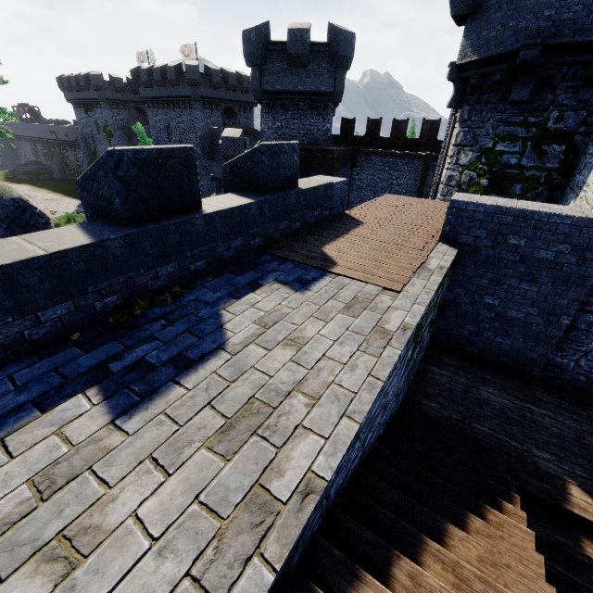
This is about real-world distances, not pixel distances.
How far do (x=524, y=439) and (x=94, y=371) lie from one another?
741cm

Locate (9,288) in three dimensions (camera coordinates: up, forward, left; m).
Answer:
(0.08, 3.07, 2.97)

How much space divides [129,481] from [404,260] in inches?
219

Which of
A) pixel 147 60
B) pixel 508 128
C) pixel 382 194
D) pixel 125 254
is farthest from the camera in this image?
pixel 147 60

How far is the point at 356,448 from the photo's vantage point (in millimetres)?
2916

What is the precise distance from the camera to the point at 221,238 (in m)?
5.33

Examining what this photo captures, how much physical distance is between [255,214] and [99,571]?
526 centimetres

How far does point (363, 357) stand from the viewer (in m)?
3.50

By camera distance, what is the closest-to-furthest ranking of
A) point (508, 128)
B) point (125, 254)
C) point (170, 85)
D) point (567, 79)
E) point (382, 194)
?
1. point (125, 254)
2. point (567, 79)
3. point (508, 128)
4. point (382, 194)
5. point (170, 85)

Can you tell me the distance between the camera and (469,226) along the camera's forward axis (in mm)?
6766

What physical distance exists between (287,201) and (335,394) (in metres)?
4.84

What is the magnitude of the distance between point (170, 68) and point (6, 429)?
41.0 m

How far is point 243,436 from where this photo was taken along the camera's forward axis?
2.58 metres

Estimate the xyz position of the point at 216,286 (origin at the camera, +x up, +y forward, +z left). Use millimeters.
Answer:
(161, 4918, 1329)

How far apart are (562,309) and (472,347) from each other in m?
2.11

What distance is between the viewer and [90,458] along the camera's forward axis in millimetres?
2377

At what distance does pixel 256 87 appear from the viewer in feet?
65.0

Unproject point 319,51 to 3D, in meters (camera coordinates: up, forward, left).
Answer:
(15.36, 18.58, -1.42)

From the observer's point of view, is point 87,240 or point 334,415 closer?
point 334,415

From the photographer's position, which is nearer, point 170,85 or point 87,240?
point 87,240

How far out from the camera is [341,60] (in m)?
18.6

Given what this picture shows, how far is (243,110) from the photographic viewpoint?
3922cm
